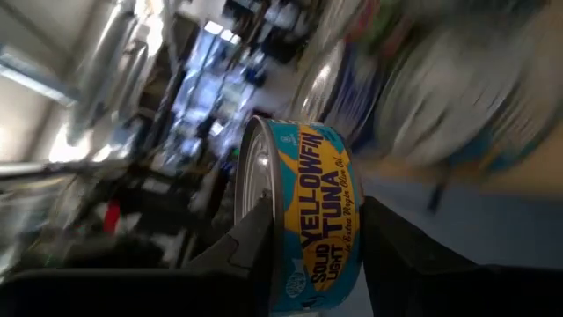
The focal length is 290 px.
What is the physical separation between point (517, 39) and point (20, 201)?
456.5cm

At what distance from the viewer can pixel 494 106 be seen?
15.2cm

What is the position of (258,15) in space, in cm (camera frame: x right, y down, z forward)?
(-36.7, -208.1, 408.8)

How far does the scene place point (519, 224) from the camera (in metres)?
0.25

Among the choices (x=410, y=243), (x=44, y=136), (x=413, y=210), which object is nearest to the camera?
(x=410, y=243)

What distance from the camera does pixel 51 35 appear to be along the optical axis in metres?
3.15

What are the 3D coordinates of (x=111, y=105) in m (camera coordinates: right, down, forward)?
(-2.493, -0.797, 4.099)

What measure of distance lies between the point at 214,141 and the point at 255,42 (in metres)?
1.59

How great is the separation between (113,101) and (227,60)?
69.14 inches

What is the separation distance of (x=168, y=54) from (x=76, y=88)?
1.29 metres

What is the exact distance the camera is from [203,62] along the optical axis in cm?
422.5

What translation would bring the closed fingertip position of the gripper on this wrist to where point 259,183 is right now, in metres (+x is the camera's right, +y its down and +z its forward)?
(-0.023, -0.007, 0.033)

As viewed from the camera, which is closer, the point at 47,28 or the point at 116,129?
the point at 47,28

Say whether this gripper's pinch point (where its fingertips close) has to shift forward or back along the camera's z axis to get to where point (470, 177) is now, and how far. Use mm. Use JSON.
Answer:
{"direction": "forward", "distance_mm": 50}

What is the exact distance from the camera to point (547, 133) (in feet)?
0.43

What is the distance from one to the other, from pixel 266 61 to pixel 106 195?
4.04 metres

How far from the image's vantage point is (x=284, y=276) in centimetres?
8.6

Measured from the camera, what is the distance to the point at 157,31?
4.07m

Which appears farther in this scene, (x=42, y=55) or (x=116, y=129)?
(x=116, y=129)

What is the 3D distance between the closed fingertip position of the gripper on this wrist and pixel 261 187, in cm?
3.8

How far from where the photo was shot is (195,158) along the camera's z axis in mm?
4432

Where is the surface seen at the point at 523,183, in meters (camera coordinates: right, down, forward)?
(0.113, 0.011, 0.133)

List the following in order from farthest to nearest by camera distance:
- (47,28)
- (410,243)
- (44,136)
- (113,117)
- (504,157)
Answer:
(113,117) > (44,136) > (47,28) > (504,157) > (410,243)

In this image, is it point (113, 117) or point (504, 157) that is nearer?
point (504, 157)

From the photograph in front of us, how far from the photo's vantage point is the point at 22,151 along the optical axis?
3.29 metres

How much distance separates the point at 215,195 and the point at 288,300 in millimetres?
1181

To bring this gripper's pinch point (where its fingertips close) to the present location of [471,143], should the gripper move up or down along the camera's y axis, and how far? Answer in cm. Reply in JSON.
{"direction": "up", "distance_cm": 2.8}
